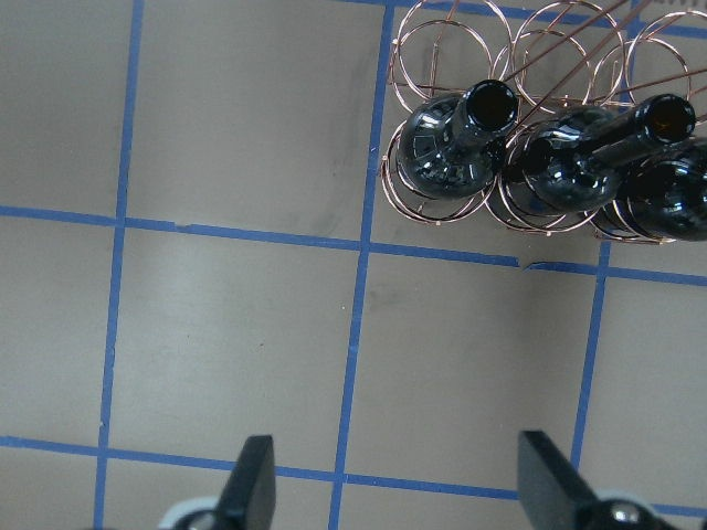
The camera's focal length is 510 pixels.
<question>lateral delta fingertips to the black wine bottle at (450, 157)
Measure in cm. Use signs: + is right.</question>
<answer>4.7</answer>
<question>How far forward of the tool tip is the black wine bottle at (450, 157), along the tool axis? Measure in cm.</question>
<answer>17.6</answer>
<question>What vertical jog, in the tool frame, puts the fingertips in line with the black wine bottle at (450, 157)? Measure in cm. Count down as positive.</question>
<answer>-11.1</answer>
